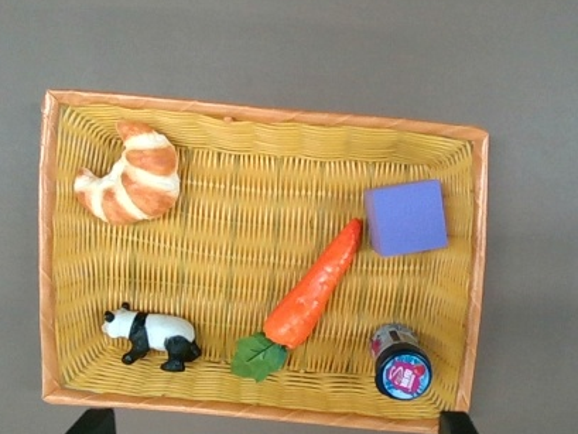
Could you tell me the width of the small jar? I need it in mm. Digits only. 45
What's the distance between the toy panda located at [151, 332] and the purple block located at [406, 215]? I need it in mm. Digits only. 264
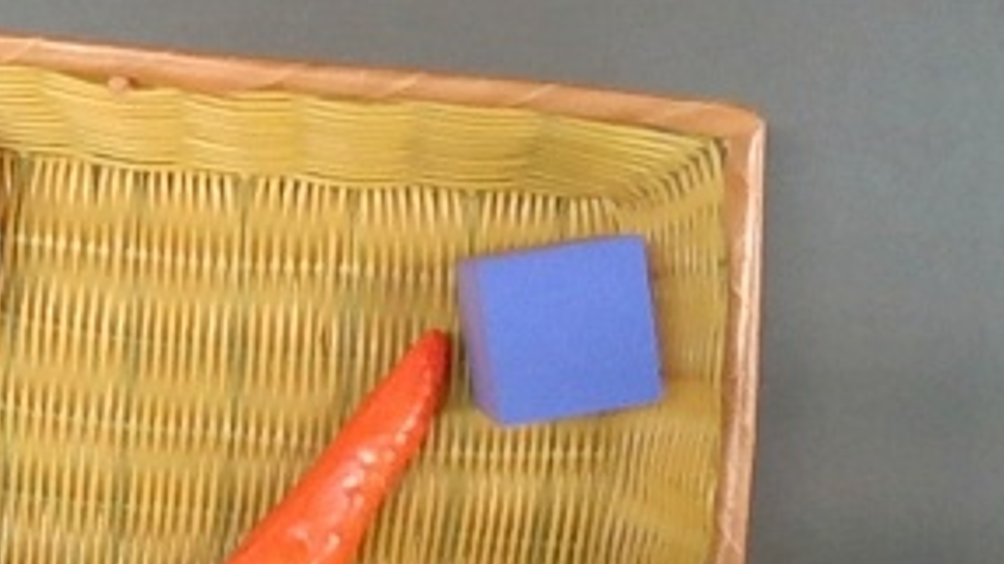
Could you tell me the width of the purple block? I need it in mm. Digits only. 66
